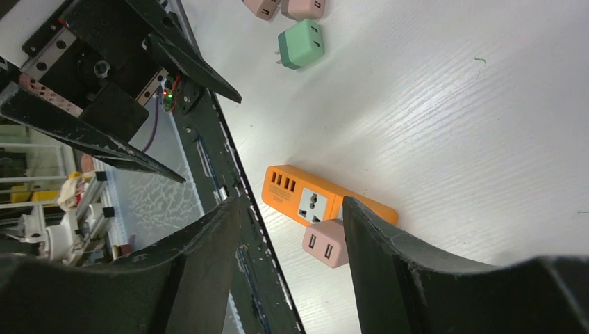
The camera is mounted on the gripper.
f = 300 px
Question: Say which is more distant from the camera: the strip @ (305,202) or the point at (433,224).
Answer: The strip @ (305,202).

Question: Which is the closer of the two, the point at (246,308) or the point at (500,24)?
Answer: The point at (500,24).

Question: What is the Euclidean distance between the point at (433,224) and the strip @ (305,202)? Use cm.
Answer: About 12.7 centimetres.

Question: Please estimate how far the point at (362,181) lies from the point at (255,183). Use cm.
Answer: About 16.8 centimetres.

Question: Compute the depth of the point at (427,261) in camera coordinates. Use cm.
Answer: About 7.0 centimetres.

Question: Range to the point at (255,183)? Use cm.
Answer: About 42.6 centimetres.

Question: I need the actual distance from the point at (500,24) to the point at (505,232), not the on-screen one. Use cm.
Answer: About 16.3 centimetres.

